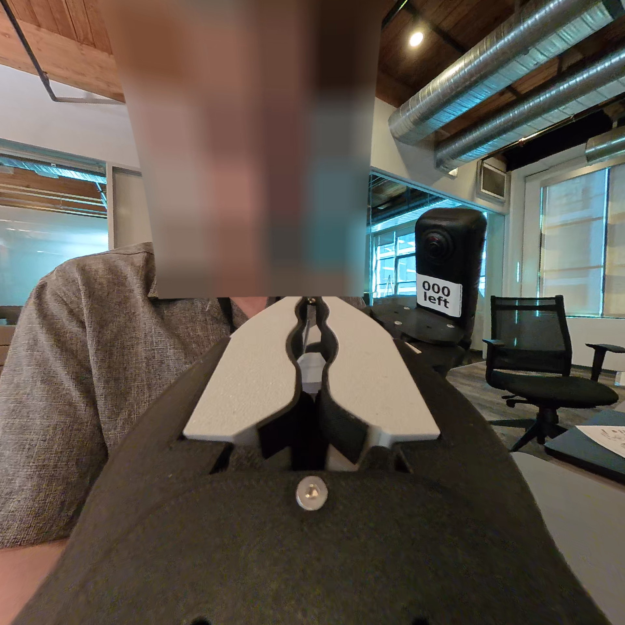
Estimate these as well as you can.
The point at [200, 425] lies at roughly 2.6 in from the camera.
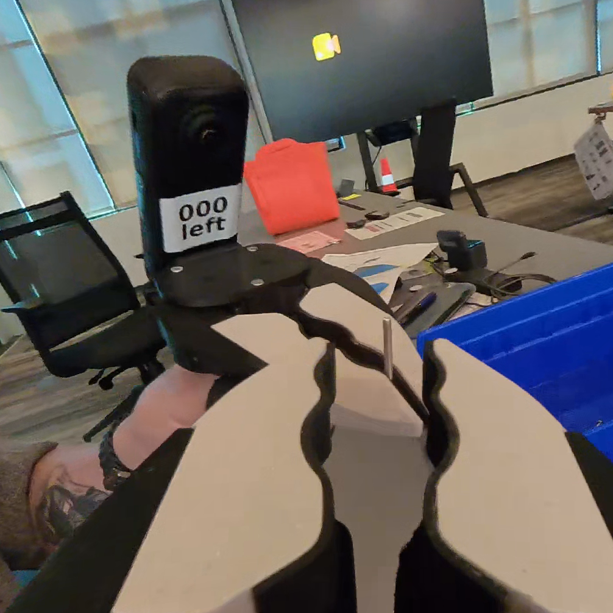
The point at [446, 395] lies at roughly 3.9 in from the camera.
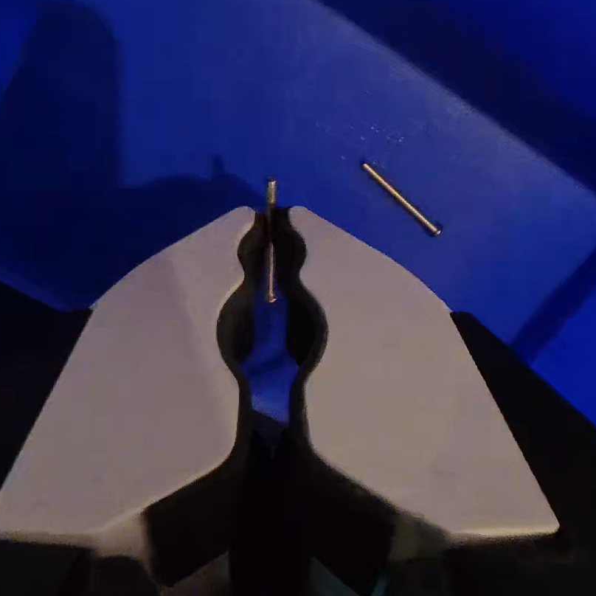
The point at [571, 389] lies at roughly 7.3 in from the camera.
